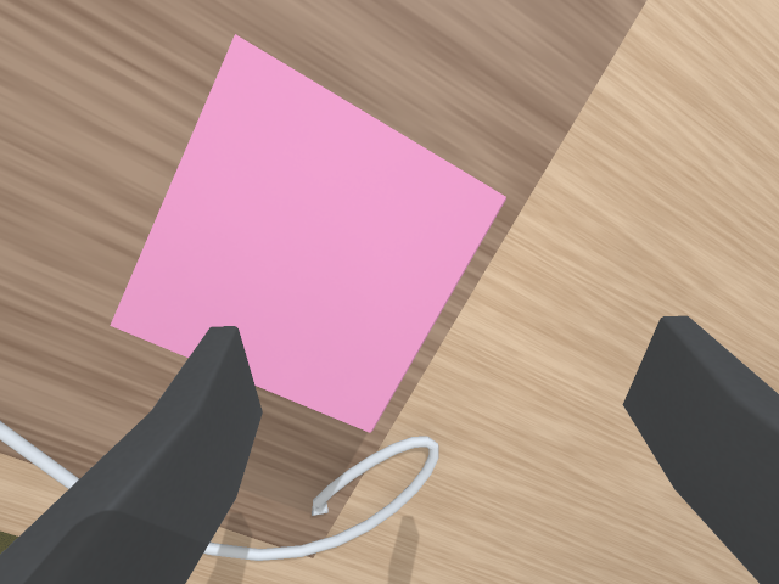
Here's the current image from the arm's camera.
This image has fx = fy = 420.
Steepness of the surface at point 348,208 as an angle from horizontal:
0°
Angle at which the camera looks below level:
74°
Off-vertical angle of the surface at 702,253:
90°
